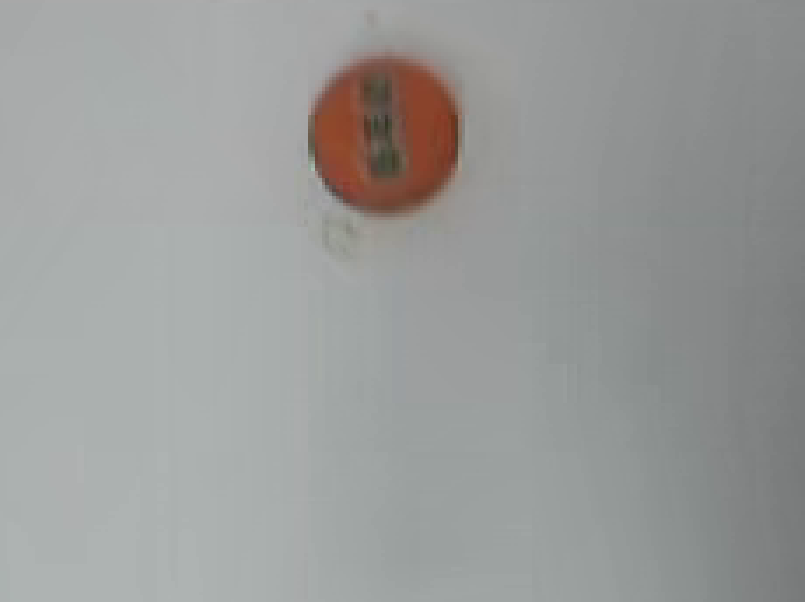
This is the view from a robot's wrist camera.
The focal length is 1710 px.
- Is the orange cap small enough across to fit a 0.052 metres opening? Return a boolean.
- True
- How far from the camera would you say the orange cap is (m)? Reply in plain English.
- I'd say 0.306 metres.
